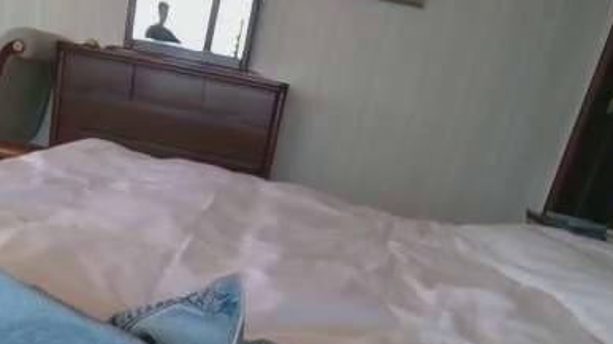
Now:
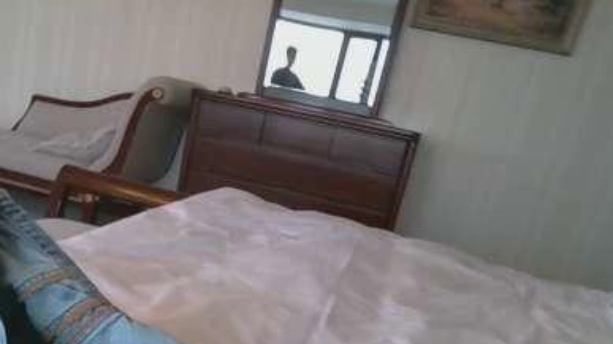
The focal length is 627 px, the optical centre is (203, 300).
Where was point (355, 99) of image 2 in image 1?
[230, 53]
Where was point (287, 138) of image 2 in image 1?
[158, 92]
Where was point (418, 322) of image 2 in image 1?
[275, 255]
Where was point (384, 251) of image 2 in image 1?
[247, 193]
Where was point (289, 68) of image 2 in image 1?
[162, 24]
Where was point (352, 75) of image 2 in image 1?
[226, 30]
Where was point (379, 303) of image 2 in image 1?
[238, 240]
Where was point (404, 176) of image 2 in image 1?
[275, 127]
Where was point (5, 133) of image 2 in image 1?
out of view
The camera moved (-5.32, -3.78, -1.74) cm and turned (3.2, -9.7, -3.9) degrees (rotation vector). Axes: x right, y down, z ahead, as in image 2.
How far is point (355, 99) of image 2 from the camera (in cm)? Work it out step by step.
Same point in image 1: (230, 53)
Lens distortion: small
With the camera's turn undone = (230, 53) rotated by (-3.2, 9.7, 3.9) degrees = (352, 93)
Parallax in y = 93 - 99 = -6 px, too small to triangulate
Depth by eye ≈ 344.8 cm
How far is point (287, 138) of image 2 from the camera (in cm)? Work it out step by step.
Same point in image 1: (158, 92)
Lens distortion: small
With the camera's turn undone = (158, 92) rotated by (-3.2, 9.7, 3.9) degrees = (277, 131)
Parallax in x = 277 - 287 = -10 px
Pixels from centre = 277 - 203 = 74 px
Depth = (focal length × move right - pixels from centre × move ahead) / parallax = (627 × (-5.32) - 74 × (-1.74)) / (-10) = (-3335.64 - (-128.76)) / (-10) = -3206.88 / (-10) = 320.7 cm
